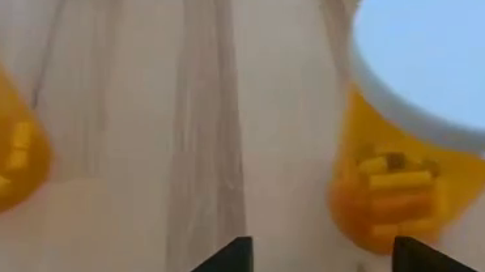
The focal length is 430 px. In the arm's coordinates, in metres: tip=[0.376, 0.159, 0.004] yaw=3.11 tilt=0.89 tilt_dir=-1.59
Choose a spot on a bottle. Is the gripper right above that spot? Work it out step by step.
Bottle: at (476, 71)
Spot straight below the gripper: (319, 270)
Gap right in the image ≈ 0.025 m
Gap up in the image ≈ 0.015 m
Image right, in the arm's axes = (cos(yaw), sin(yaw)) = (cos(3.11), sin(3.11)) = (-1.000, 0.032)
Image up, in the arm's axes = (-sin(yaw), cos(yaw)) = (-0.032, -1.000)
Move = gap right * image right + gap up * image up = 0.025 * (-1.000, 0.032) + 0.015 * (-0.032, -1.000) = (-0.025, -0.014) m
New position = tip + move = (0.376, 0.159) + (-0.025, -0.014) = (0.351, 0.145) m
Length of the move = sqrt((-0.025)^2 + (-0.014)^2) = 0.029 m
Lined up (within 0.02 m)? 0.029 >= 0.02, so no
